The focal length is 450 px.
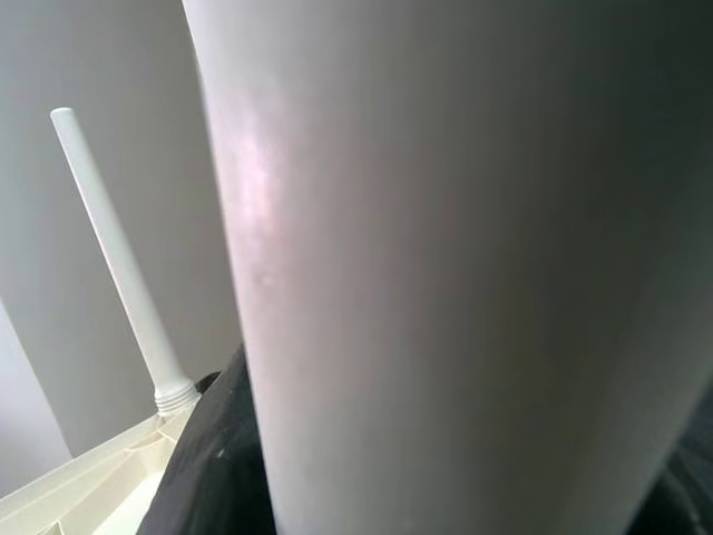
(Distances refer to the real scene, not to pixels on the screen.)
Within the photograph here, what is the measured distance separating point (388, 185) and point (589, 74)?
39 millimetres

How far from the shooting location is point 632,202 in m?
0.08

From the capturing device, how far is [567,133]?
7.8 centimetres

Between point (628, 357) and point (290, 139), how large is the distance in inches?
3.25

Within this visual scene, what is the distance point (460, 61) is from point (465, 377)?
0.06 metres

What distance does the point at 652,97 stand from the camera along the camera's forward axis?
0.08 m

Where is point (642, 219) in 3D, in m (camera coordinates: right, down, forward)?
(0.053, -0.008, 0.083)

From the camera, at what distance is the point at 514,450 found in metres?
0.09

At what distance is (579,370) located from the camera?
87mm

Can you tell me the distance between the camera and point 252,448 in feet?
0.21

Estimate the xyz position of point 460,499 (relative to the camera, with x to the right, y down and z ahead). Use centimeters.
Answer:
(2.1, 4.8, 9.1)

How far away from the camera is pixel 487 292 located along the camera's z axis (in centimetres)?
8.4

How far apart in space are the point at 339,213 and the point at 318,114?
0.070 ft

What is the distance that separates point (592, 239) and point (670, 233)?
16 millimetres

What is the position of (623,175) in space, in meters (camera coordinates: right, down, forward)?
(0.048, -0.015, 0.081)

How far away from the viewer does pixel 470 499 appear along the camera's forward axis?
0.09 meters

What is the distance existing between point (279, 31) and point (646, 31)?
6.8 cm

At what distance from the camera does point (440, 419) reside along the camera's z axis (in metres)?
0.09
